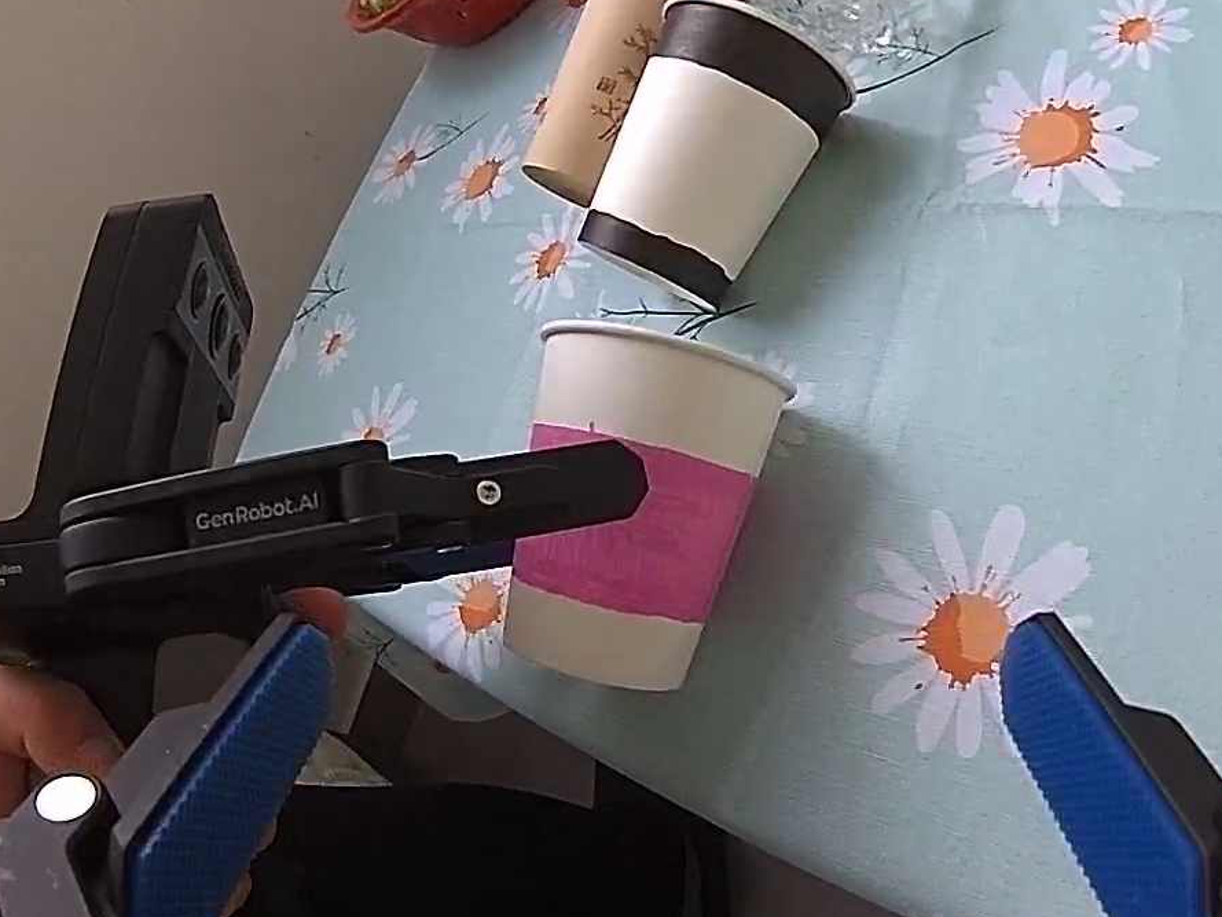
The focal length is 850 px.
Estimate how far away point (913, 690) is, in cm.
20.2
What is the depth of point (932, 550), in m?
0.215
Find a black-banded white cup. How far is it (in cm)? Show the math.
Pixel: (733, 112)
Endpoints: (630, 101), (783, 200)
Apparent span = √((783 - 630)² + (200 - 101)²) = 182 px
Actual span ≈ 6.0 cm
Distance = focal length × actual span / apparent span = 850 × 6.0 / 182 = 28.0 cm
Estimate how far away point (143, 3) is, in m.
0.618
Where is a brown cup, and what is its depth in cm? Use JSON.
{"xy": [617, 24], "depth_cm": 30.8}
